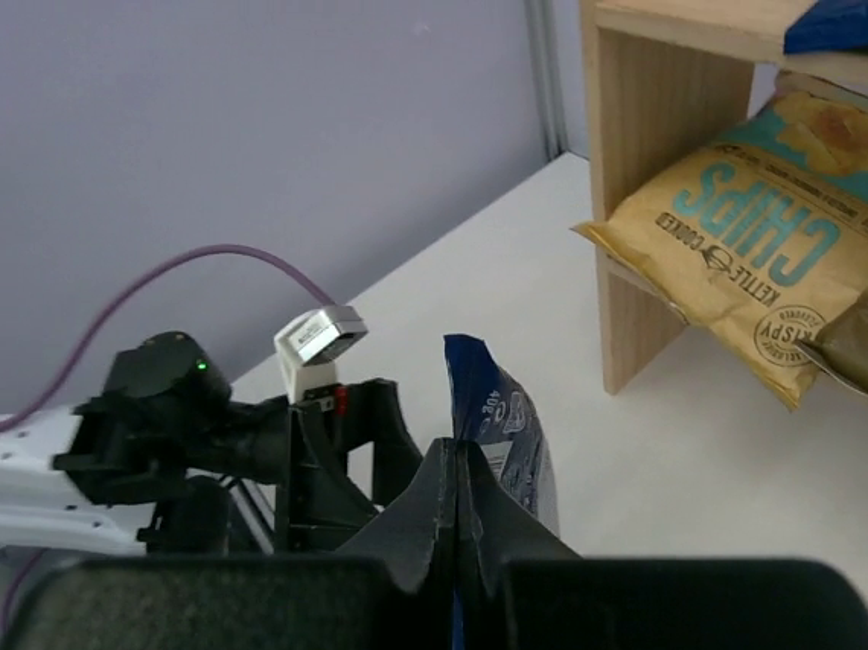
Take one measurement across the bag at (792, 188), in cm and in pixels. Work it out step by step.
Real size ≈ 22.3 cm
Opposite edges: (685, 318), (867, 99)
Apparent size = √((867 - 685)² + (318 - 99)²) = 285 px
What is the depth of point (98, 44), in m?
0.58
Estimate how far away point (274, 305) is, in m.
0.88
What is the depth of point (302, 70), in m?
0.71
